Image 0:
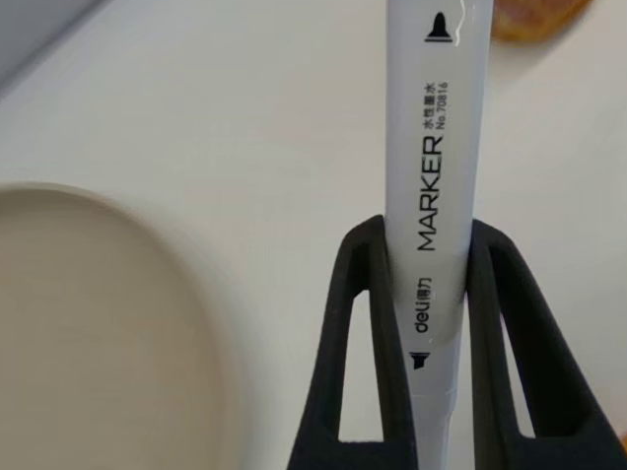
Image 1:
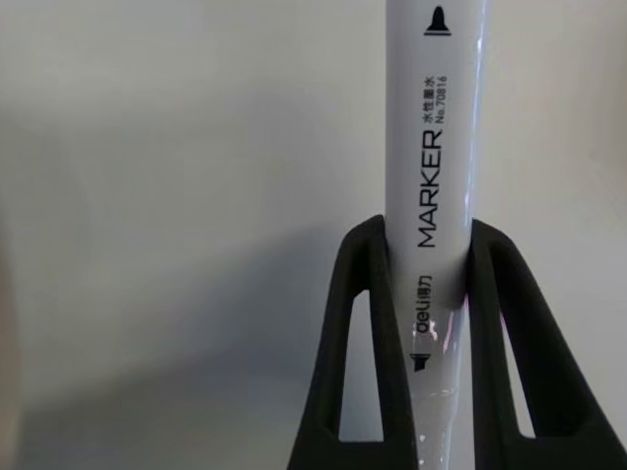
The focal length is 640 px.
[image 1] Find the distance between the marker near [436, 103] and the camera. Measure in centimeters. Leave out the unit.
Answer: 9.6
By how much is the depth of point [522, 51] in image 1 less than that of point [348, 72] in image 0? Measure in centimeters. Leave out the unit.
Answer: 16.1
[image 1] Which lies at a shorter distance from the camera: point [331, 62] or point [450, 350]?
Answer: point [450, 350]
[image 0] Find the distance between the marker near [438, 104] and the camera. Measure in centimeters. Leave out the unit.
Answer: 9.7
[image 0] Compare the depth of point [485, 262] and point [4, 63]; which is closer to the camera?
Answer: point [485, 262]
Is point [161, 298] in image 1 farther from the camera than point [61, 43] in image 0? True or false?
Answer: False
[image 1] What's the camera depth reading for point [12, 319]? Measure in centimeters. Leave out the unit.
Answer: 12.3
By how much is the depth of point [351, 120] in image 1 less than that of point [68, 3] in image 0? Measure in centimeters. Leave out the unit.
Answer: 20.4
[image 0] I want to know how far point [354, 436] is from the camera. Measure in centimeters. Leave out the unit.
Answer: 28.6
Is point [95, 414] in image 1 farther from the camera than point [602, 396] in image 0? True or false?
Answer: False
